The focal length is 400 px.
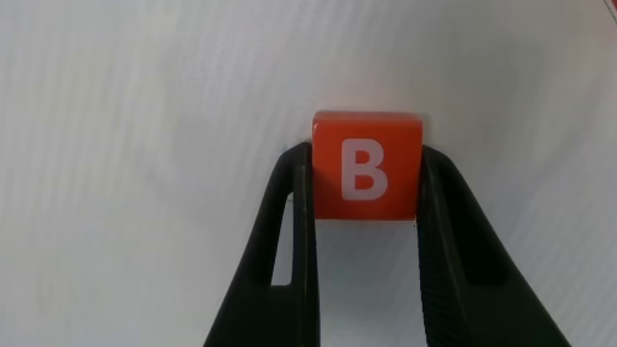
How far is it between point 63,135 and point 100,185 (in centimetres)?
1.9

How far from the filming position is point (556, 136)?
0.117 meters

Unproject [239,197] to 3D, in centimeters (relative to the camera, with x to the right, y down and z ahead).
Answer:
(-2.2, 0.8, 13.0)

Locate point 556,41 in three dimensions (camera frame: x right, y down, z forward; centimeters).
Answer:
(7.1, -3.8, 11.0)

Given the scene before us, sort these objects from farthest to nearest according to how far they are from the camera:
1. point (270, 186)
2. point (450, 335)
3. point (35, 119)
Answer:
point (35, 119), point (270, 186), point (450, 335)

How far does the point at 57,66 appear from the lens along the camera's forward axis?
0.122m

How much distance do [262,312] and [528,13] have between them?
0.105 m

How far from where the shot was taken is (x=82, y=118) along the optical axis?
12.6 cm

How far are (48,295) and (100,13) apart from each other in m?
0.101

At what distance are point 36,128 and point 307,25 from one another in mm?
91

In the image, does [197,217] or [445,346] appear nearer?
[445,346]

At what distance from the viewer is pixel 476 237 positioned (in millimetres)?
89

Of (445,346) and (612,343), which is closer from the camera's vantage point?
(445,346)

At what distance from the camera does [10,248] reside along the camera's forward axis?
0.142 m

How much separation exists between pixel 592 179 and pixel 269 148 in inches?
4.00

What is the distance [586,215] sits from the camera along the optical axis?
4.87 inches

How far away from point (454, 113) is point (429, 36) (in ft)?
0.077

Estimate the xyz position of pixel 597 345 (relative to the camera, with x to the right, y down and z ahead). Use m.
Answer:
(0.104, 0.062, 0.137)

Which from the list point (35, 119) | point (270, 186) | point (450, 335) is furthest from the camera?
point (35, 119)

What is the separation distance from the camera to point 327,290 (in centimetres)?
13.8

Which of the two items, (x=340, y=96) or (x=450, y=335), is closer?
(x=450, y=335)

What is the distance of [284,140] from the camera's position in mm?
124

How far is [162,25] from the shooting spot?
116 millimetres
